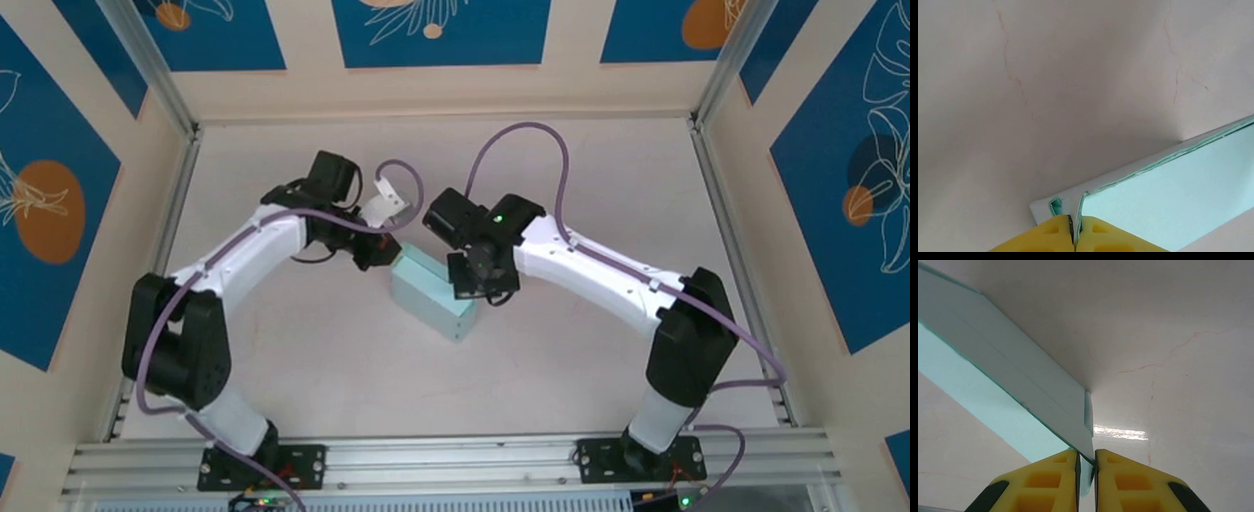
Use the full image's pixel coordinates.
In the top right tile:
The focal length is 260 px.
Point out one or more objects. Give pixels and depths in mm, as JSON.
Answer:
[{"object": "pale marbled tabletop", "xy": [959, 74], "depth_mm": 210}]

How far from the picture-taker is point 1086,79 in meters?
0.241

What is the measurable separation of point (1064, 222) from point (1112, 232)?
0.053 feet

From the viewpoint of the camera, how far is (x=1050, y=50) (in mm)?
237

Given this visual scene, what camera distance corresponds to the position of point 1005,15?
0.232 metres

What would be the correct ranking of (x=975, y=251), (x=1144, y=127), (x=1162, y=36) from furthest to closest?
(x=1162, y=36)
(x=1144, y=127)
(x=975, y=251)

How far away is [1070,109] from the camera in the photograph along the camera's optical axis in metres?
0.231

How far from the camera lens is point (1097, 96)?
240mm

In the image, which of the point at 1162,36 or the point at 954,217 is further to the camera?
the point at 1162,36

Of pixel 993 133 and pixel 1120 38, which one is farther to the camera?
pixel 1120 38

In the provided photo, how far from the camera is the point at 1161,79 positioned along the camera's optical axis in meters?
0.264

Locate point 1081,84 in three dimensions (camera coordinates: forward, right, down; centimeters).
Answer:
(23.9, -0.4, -3.8)

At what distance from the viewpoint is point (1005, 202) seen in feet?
0.654

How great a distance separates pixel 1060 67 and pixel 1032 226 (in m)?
0.138

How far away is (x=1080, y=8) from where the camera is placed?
255 mm

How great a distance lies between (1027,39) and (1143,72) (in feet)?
0.374

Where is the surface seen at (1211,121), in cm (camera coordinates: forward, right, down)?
(27.0, 12.6, -0.5)

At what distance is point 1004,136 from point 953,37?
0.095 metres
